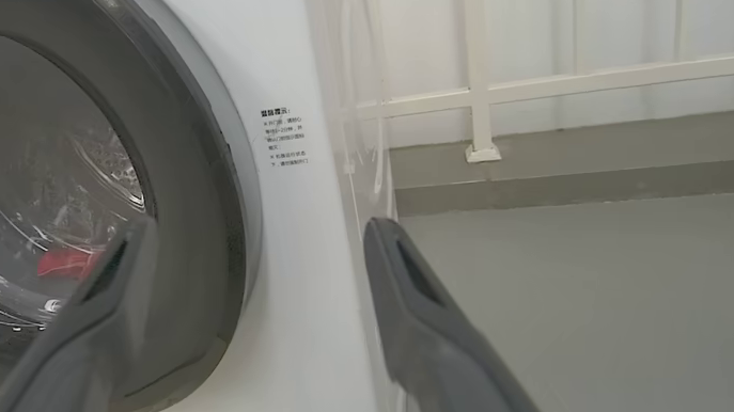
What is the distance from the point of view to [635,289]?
0.900 metres

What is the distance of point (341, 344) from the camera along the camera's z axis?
0.462 meters

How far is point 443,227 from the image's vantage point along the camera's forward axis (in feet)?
3.707

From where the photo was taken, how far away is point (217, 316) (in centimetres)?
40.3

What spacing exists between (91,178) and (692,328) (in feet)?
2.631

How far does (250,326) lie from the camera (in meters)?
0.463

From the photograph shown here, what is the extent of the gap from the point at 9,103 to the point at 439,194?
862 mm

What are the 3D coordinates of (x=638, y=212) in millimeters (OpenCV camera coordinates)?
(483, 7, 1081)

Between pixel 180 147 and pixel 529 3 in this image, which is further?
pixel 529 3

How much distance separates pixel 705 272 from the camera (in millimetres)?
916

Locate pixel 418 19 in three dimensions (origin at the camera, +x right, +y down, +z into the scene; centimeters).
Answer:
(11.1, -40.1, 113.3)

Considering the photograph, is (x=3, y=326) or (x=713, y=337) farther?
(x=713, y=337)

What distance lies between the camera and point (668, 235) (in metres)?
1.006

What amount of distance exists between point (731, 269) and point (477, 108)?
497 mm

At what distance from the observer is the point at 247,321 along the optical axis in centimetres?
46.2

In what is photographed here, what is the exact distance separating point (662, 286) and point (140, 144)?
823 millimetres

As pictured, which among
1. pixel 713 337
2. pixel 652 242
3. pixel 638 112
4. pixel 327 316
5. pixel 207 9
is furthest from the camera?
pixel 638 112
